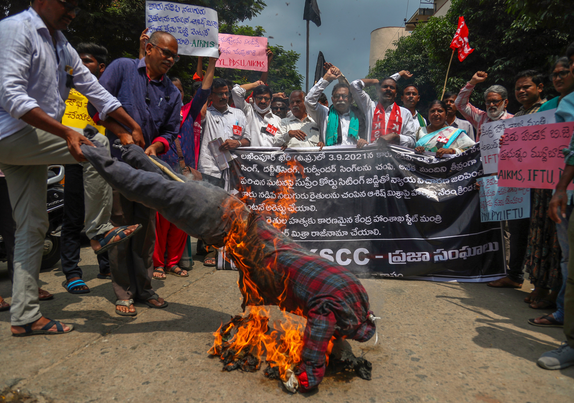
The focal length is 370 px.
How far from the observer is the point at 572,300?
248 centimetres

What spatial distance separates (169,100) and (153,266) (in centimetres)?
179

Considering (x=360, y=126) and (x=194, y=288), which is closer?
(x=194, y=288)

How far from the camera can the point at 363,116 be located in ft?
17.6

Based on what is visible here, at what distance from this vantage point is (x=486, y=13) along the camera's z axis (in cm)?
1373

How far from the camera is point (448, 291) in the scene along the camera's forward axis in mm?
4012

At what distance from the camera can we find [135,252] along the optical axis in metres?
3.24

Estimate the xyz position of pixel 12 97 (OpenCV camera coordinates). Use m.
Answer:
(-1.73, -0.66, 2.32)

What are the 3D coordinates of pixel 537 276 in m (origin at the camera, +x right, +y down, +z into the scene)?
(2.50, 0.75, 3.69)

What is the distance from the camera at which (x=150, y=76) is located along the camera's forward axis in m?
3.32

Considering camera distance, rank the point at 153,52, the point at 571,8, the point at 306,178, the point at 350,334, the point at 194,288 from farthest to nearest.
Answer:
the point at 571,8 > the point at 306,178 > the point at 194,288 > the point at 153,52 > the point at 350,334

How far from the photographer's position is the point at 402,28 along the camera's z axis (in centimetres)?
3762

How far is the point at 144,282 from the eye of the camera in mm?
3297

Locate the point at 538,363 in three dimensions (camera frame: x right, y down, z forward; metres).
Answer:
(1.70, 1.09, 2.49)

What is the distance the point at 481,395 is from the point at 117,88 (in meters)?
3.49

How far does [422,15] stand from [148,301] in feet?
176

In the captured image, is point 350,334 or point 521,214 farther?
point 521,214

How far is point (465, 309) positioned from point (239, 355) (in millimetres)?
2277

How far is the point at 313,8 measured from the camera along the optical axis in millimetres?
6969

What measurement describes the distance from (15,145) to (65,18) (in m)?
0.95

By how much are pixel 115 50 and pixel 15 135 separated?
38.6 ft

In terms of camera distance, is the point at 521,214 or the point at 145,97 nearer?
the point at 145,97

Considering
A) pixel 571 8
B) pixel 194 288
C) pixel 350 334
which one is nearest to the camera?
pixel 350 334
